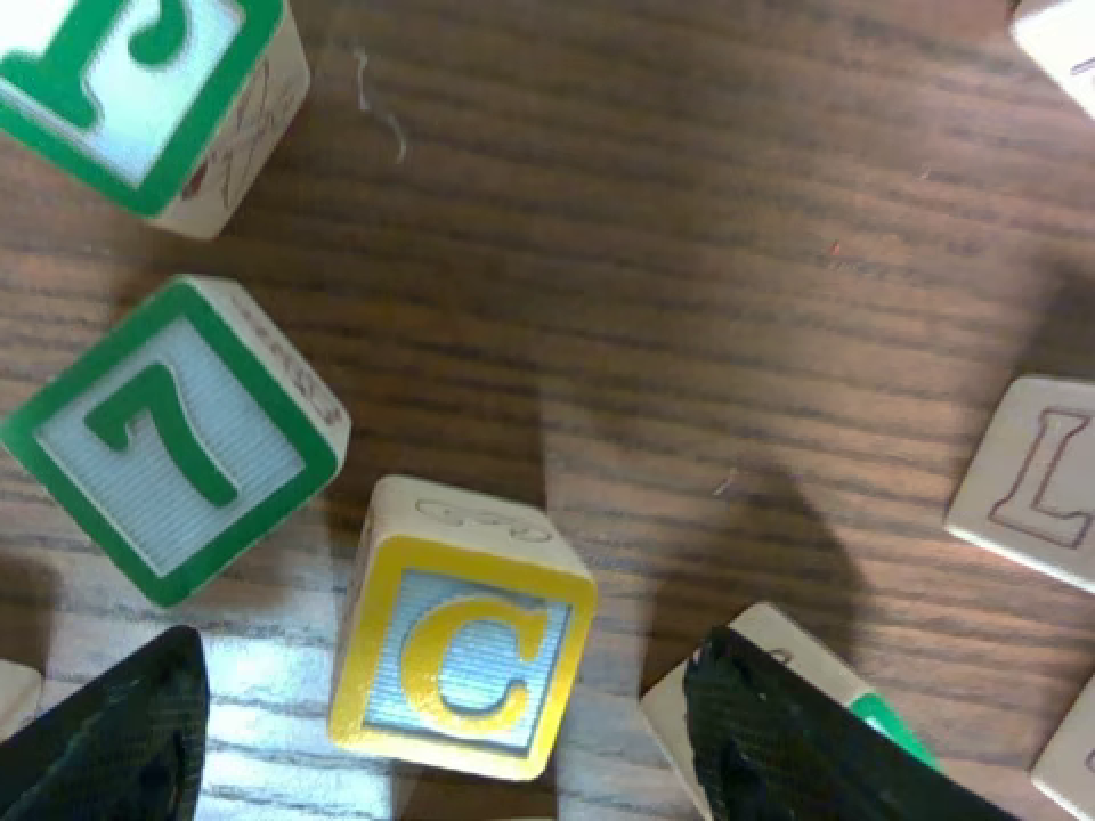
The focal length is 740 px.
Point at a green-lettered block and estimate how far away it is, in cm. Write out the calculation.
Location: (181, 436)
Edge pixels: (103, 340), (264, 533)
Size in pixels = √((264 − 103)² + (533 − 340)²) = 251 px
True size ≈ 2.9 cm
Depth = focal length × true size ÷ size in pixels = 740 × 2.9 ÷ 251 = 8.5 cm
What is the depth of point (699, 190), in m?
0.118
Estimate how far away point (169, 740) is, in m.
0.083
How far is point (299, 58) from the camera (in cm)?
9.7
